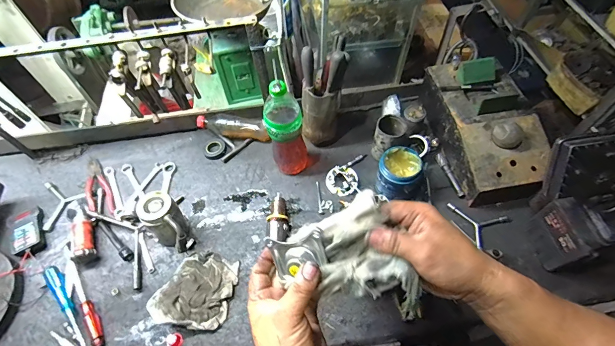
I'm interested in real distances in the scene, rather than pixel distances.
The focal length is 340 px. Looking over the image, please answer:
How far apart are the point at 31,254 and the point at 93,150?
1.002 ft

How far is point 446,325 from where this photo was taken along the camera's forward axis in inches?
24.81

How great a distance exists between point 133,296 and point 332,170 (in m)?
0.51

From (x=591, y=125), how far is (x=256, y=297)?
1652 mm

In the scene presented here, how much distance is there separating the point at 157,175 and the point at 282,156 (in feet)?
1.09

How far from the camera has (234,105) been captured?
1027 mm

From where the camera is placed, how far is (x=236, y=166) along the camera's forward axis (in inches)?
34.03

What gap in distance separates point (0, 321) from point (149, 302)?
1.007ft

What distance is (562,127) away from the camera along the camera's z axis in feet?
5.44

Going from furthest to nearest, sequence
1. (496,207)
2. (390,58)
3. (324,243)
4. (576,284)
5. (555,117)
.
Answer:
(555,117)
(390,58)
(496,207)
(576,284)
(324,243)

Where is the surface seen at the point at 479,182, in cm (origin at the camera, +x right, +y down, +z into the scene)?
(36.6, 2.0, 72.0)

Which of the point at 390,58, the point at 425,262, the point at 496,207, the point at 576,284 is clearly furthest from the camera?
the point at 390,58

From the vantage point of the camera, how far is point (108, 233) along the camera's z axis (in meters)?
0.78

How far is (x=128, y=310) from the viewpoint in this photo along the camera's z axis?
697mm

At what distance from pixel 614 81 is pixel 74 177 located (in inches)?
76.29

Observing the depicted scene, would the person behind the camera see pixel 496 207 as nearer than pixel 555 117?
Yes

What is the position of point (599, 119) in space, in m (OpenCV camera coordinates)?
(1.212, -0.221, 1.398)

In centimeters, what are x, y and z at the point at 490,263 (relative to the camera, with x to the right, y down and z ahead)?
(19.0, 9.4, 35.1)

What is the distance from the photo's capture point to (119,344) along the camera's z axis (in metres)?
0.66

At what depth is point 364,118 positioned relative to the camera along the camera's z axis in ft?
3.02

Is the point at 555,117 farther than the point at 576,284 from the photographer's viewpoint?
Yes

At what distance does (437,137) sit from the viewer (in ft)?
2.75

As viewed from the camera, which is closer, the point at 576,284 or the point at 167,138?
the point at 576,284
